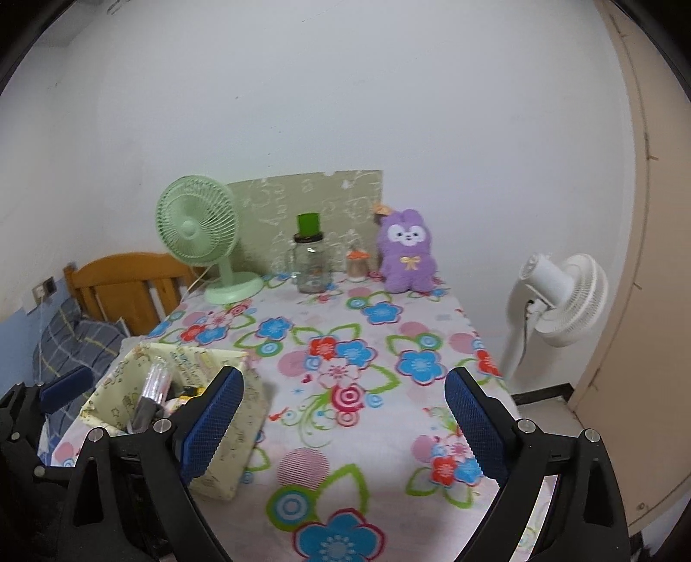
the white floor fan at 557,298-the surface at 262,380 closer to camera	surface at 262,380
camera range to the surface at 271,76 (inches)	20
camera-to-surface at 268,415 distance (inches)	13
dist the surface at 487,145 to the surface at 491,115 (inches)	4
spatial distance the white floor fan at 557,298 to the surface at 521,364 (inches)	19
the surface at 491,115 z distance from camera (inches)	21
the surface at 499,278-the surface at 487,145 closer to camera	surface at 487,145
